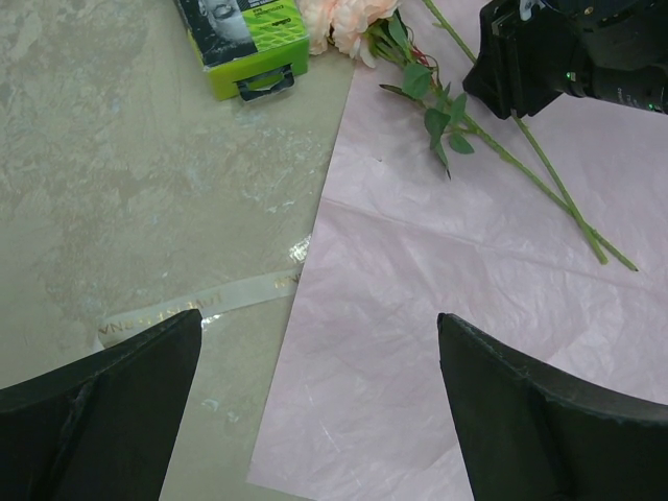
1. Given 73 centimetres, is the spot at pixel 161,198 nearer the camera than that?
Yes
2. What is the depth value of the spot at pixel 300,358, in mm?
375
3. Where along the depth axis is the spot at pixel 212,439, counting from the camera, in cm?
35.8
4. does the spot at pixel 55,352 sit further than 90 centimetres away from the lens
No
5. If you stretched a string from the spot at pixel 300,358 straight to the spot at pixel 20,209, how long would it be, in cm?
28.6
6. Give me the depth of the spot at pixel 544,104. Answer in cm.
35.6
